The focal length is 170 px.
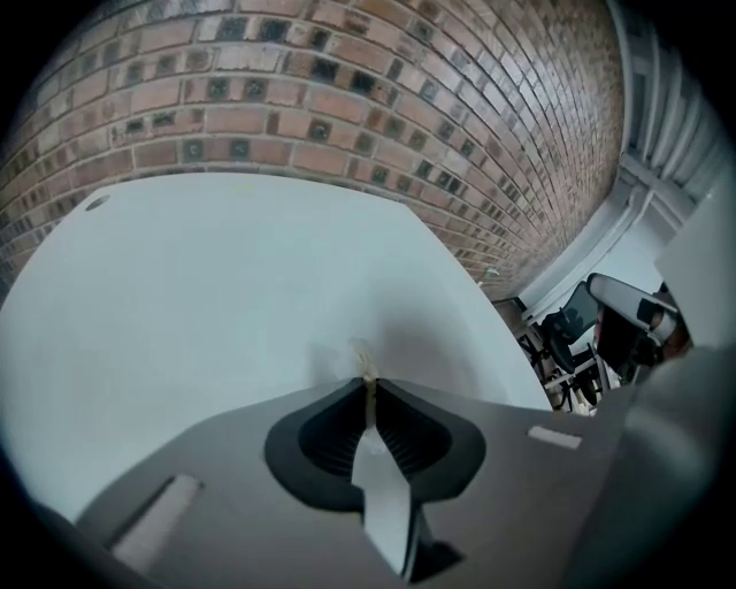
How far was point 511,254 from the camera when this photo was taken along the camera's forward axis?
1.01 m

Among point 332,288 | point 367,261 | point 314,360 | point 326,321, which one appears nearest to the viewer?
point 314,360

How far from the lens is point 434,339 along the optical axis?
0.540 ft

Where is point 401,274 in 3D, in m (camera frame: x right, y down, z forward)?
(0.046, -0.025, 0.219)

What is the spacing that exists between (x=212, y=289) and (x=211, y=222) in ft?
0.37

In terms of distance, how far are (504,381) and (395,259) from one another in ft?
0.69

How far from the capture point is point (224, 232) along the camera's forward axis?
0.16 m

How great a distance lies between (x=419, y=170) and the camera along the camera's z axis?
402 mm

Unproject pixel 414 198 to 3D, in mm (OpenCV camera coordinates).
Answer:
(145, -288, 472)

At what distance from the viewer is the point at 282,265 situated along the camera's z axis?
0.519ft

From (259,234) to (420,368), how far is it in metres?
0.22

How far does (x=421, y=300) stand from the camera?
198 millimetres

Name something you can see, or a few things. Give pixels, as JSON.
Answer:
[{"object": "tissue", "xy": [366, 365]}]

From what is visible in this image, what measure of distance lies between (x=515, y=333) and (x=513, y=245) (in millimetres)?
1497

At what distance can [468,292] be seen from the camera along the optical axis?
257 millimetres

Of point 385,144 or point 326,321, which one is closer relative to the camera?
point 326,321

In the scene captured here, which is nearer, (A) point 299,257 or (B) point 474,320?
(A) point 299,257

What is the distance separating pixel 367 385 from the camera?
100mm
